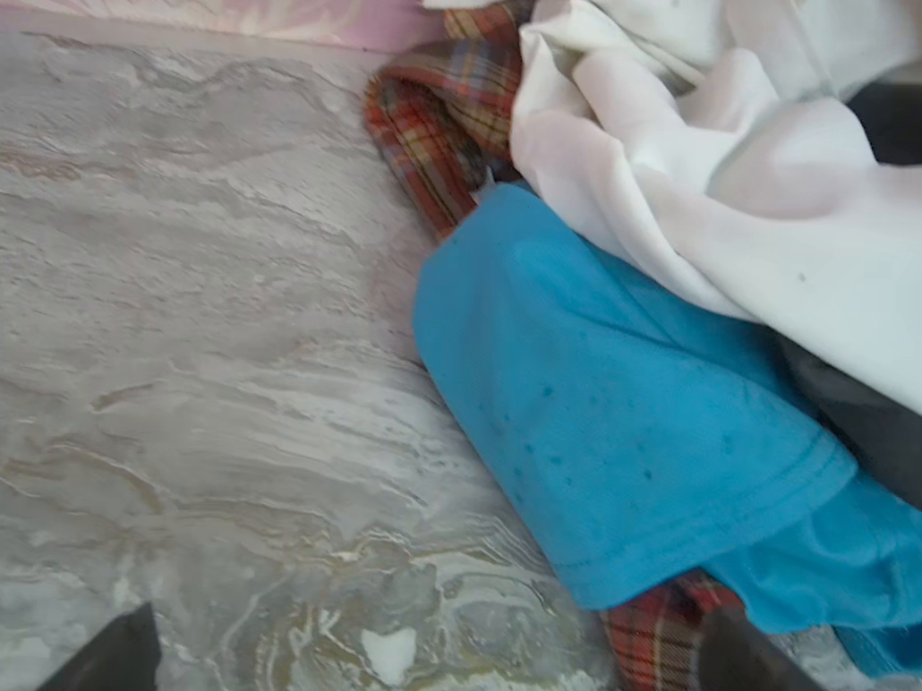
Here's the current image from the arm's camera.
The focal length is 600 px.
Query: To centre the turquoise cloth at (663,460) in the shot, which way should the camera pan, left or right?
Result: right
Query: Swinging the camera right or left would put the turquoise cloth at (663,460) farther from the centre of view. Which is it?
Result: left
